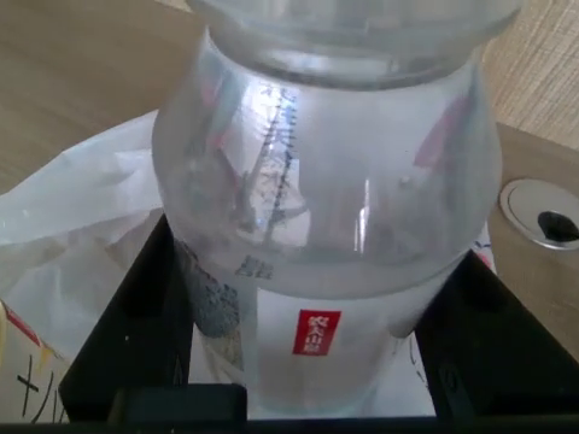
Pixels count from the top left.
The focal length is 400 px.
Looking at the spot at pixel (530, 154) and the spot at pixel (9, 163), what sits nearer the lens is the spot at pixel (9, 163).
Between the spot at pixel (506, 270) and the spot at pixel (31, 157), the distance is 0.295 meters.
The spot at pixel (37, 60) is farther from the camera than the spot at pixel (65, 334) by 0.137 meters.
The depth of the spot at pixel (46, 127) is 0.262 meters.
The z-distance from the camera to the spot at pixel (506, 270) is 0.225 meters.
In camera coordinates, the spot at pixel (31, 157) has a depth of 0.244 meters.
